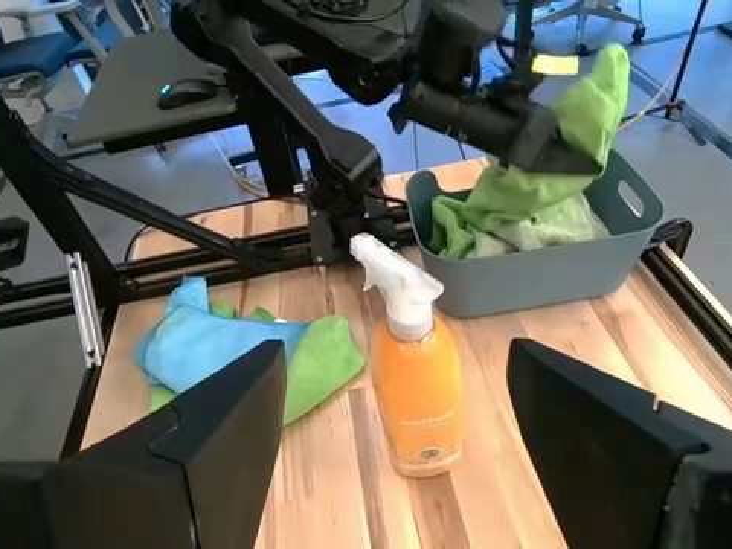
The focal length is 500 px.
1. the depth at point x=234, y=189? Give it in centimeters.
Looks like 244.9 cm.
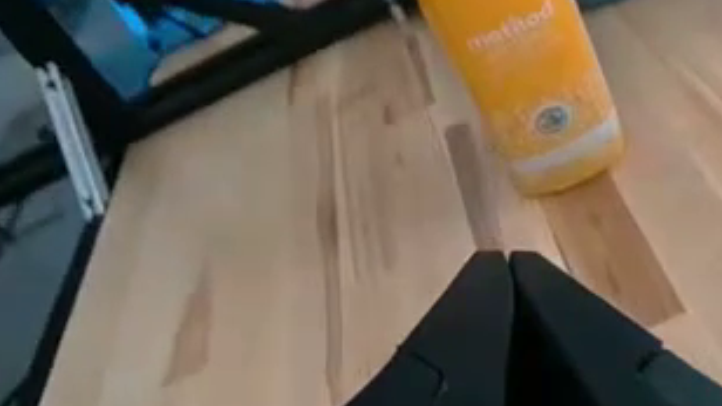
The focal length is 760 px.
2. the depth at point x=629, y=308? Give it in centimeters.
Looks like 36.0 cm.
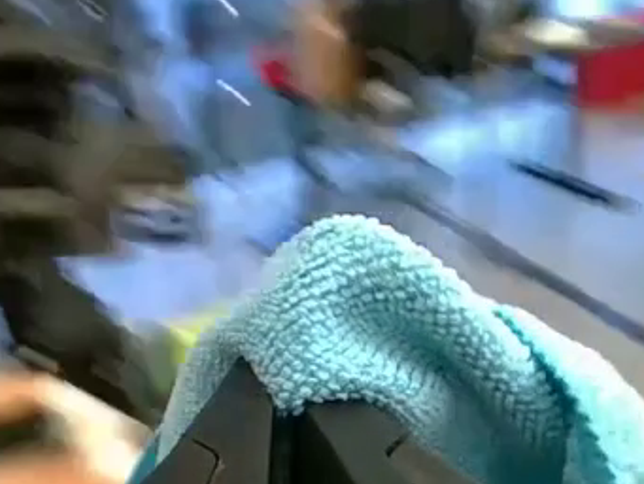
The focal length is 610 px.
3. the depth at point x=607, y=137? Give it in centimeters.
Looks like 423.6 cm.
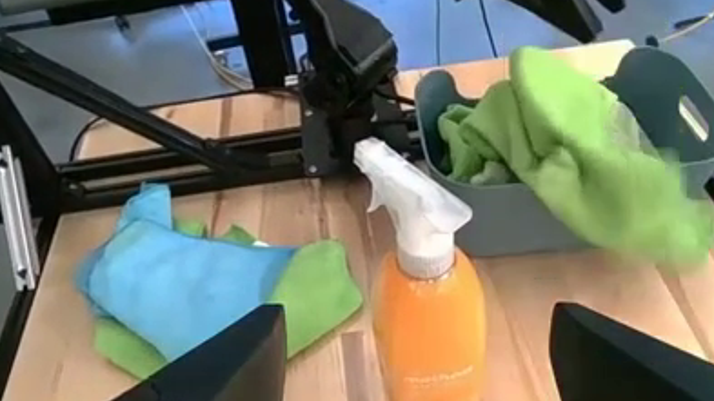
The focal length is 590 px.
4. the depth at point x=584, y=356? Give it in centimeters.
Looks like 9.0 cm.
